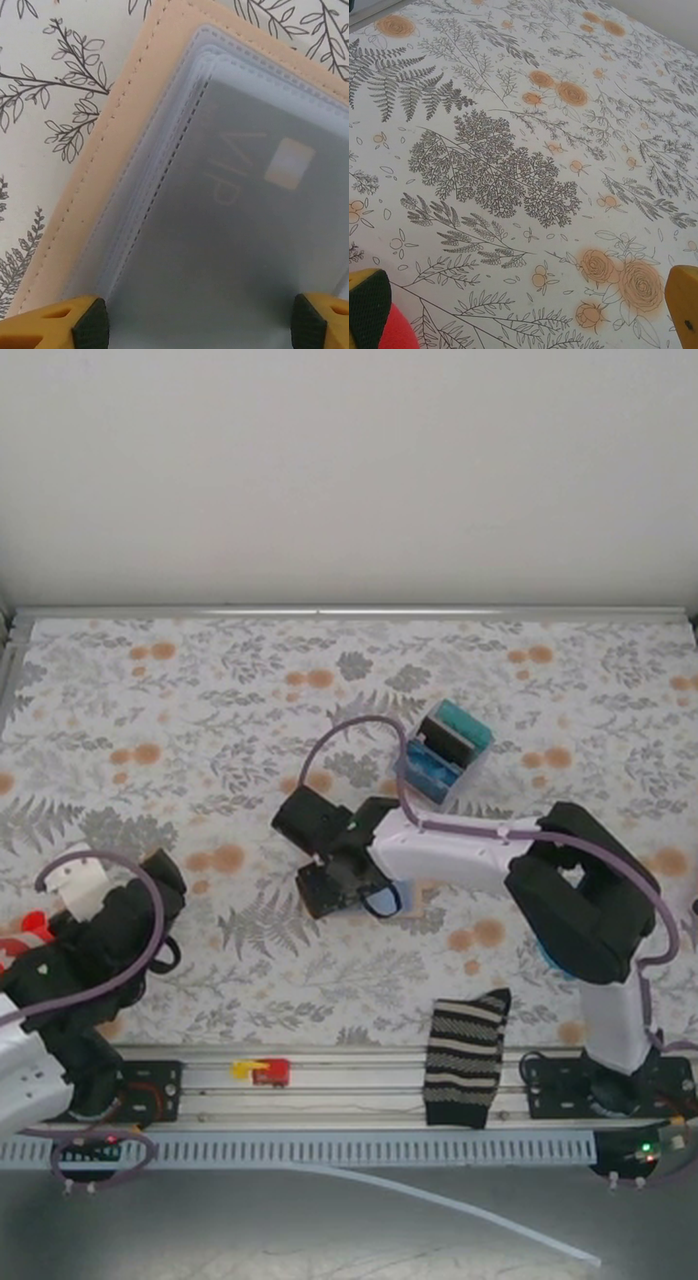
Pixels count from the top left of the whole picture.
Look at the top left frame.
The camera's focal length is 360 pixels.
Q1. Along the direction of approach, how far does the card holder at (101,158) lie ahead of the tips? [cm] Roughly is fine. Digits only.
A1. 2

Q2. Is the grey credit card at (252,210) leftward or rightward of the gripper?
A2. right

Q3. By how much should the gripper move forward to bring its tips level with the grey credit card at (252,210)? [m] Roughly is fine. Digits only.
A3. 0.01

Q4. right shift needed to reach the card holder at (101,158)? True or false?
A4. false

